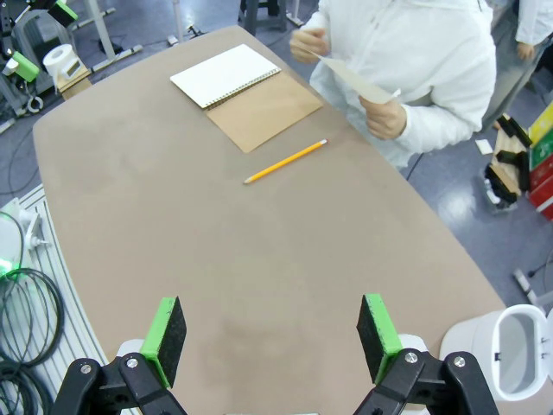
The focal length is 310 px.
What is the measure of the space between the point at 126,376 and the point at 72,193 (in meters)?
0.55

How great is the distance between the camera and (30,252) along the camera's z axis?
1.898ft

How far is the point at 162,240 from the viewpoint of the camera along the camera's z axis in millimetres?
477

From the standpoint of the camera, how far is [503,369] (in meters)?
0.37

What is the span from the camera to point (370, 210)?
52.5 centimetres

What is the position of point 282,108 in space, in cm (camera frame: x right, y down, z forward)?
(0.9, -21.3, 61.0)

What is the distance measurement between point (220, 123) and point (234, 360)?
0.42 m

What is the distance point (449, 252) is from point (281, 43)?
78.77 inches

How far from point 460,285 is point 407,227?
0.14 meters

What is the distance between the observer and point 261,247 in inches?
19.03

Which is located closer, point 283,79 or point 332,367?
point 332,367

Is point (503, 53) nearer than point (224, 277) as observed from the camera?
No

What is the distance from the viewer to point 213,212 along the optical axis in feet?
1.65

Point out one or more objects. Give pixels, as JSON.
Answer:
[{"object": "paper", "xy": [359, 79]}]

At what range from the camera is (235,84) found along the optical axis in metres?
0.63

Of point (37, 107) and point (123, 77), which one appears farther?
point (37, 107)

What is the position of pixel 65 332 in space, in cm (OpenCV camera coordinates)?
(-44.6, 24.8, 52.0)

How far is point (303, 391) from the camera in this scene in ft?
1.29
